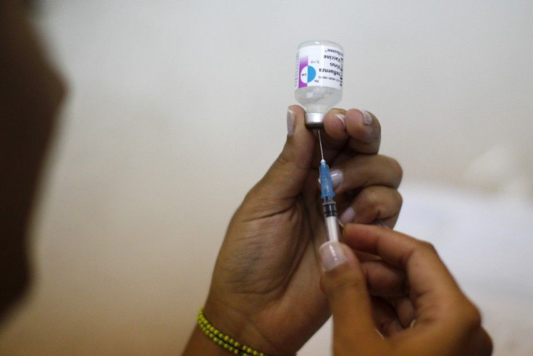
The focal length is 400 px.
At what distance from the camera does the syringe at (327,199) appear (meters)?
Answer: 0.205 meters
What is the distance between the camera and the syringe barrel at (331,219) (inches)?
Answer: 7.8 inches
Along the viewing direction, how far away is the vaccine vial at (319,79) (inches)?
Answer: 7.8 inches
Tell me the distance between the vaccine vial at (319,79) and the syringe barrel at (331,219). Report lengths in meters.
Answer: 0.069 meters
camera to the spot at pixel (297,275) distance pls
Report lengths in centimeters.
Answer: 24.4 centimeters
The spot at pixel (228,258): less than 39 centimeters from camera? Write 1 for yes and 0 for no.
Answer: 1
